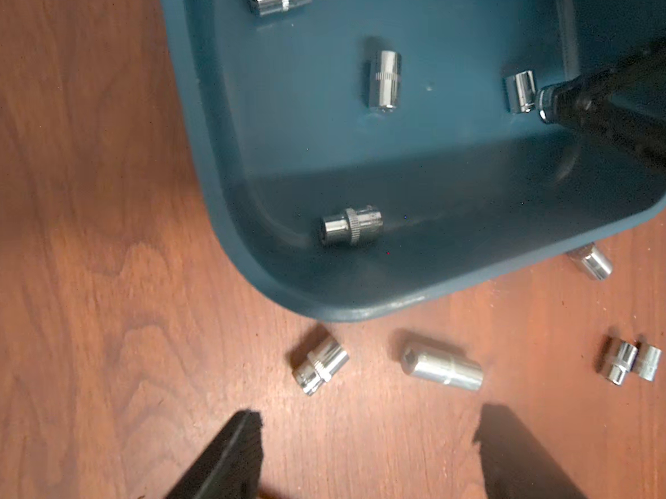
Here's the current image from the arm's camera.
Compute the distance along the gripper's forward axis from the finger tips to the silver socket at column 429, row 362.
Something like 8.3 centimetres.

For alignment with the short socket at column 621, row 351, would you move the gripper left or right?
The short socket at column 621, row 351? right.

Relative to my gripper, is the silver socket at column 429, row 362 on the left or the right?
From what I can see, right.

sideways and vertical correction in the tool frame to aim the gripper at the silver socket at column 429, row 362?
Move the gripper 2.9 centimetres right and 7.7 centimetres down.

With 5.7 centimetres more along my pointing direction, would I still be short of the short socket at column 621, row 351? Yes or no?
Yes.

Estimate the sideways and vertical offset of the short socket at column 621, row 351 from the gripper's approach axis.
In gripper coordinates, pointing the fingers straight at the short socket at column 621, row 351 calls for a shift of 18.0 centimetres right and 13.0 centimetres down.

